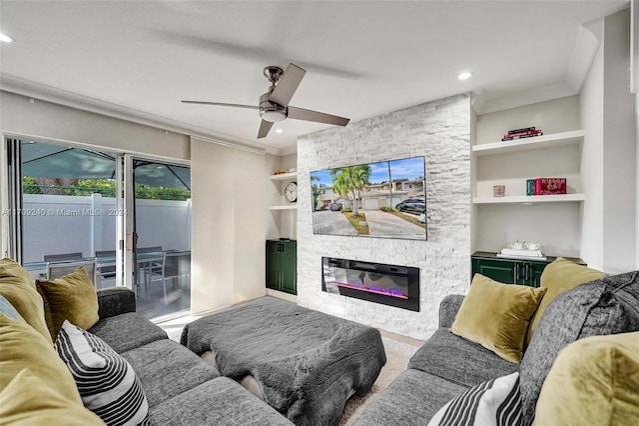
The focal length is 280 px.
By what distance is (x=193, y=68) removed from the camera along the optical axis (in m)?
2.32

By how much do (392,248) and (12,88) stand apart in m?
3.98

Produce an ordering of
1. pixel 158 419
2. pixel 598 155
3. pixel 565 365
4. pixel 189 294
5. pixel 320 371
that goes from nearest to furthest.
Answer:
pixel 565 365
pixel 158 419
pixel 320 371
pixel 598 155
pixel 189 294

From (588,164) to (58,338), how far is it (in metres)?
3.54

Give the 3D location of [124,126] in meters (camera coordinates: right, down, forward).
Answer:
(-2.26, -1.00, 3.29)

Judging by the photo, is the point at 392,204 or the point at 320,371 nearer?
the point at 320,371

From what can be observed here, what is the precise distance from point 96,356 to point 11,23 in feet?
7.05

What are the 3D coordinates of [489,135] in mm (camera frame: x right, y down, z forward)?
(1901, -864, 3172)

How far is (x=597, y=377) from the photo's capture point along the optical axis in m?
0.57

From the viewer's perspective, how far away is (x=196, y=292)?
3885 mm

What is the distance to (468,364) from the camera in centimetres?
155

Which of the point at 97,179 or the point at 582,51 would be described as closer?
the point at 582,51

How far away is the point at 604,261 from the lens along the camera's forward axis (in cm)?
183

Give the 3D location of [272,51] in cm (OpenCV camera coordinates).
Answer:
(-35, -119, 209)

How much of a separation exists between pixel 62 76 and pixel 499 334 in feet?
12.6

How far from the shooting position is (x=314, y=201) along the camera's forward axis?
4.05m

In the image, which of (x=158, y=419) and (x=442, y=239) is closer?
(x=158, y=419)

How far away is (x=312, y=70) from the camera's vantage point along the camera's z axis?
2.38m

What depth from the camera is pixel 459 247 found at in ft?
9.46

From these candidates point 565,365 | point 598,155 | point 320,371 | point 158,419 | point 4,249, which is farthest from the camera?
point 4,249

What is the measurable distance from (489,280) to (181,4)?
258 centimetres

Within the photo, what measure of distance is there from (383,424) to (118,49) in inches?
111

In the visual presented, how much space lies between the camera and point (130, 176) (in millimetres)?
3398
